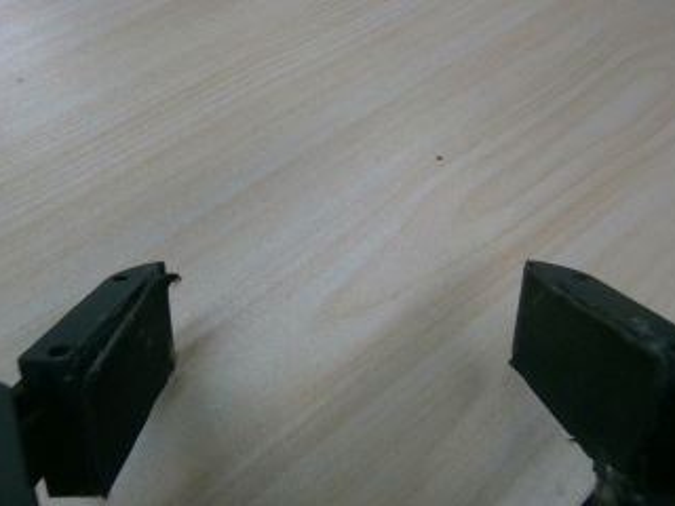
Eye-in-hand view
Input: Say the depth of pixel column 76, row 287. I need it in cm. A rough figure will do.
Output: 11
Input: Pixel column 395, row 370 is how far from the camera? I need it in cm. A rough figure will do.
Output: 11
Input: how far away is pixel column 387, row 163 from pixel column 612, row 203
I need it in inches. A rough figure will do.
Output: 3
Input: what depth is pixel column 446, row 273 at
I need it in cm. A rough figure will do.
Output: 13
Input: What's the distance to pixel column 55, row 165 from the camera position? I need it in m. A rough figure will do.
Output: 0.13
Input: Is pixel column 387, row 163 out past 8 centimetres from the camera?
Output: Yes.
